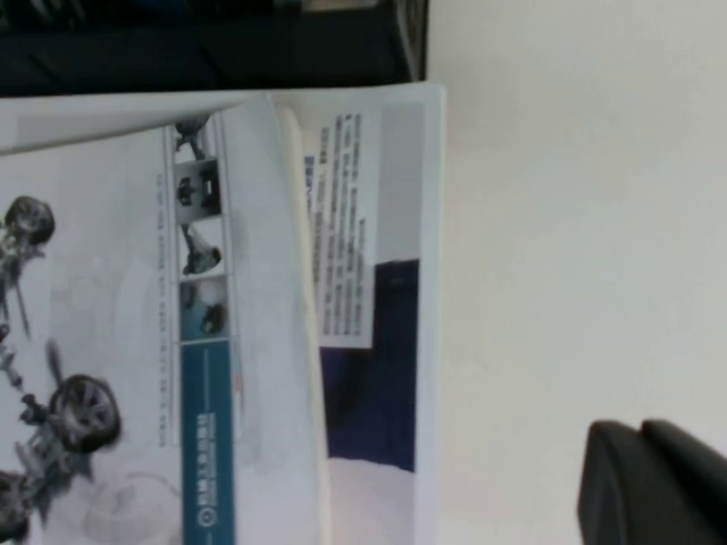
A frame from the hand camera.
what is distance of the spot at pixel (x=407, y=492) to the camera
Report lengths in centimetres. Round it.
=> Approximately 25 centimetres.
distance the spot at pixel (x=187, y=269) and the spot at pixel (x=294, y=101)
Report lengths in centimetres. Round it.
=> Approximately 9 centimetres.
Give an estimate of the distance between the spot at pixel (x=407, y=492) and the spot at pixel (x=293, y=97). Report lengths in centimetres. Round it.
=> Approximately 18 centimetres.
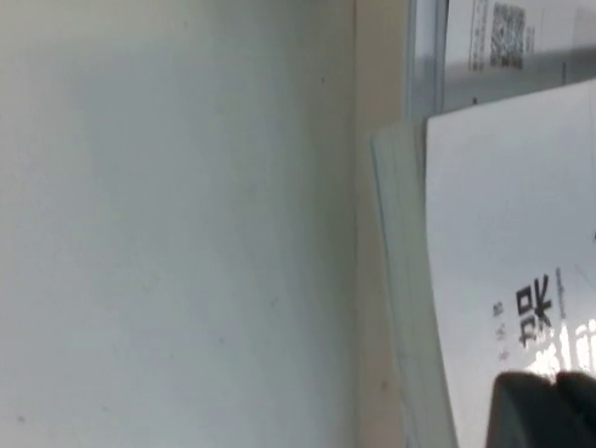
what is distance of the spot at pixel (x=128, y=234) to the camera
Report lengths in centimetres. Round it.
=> Approximately 20 centimetres.
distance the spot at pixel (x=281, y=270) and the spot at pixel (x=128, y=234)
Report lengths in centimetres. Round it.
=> Approximately 6 centimetres.
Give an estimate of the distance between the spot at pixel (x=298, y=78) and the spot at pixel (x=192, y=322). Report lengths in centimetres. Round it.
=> Approximately 9 centimetres.
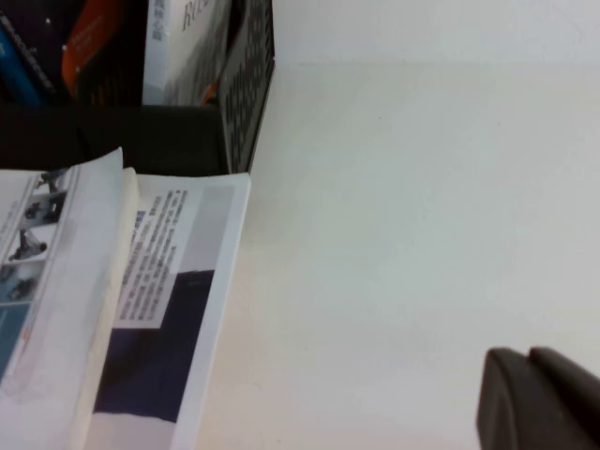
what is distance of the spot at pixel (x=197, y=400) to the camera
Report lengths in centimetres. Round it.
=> Approximately 23 centimetres.
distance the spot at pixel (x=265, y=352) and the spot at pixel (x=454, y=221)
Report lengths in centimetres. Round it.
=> Approximately 16 centimetres.
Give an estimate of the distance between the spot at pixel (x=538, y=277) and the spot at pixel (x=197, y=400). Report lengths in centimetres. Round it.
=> Approximately 22 centimetres.
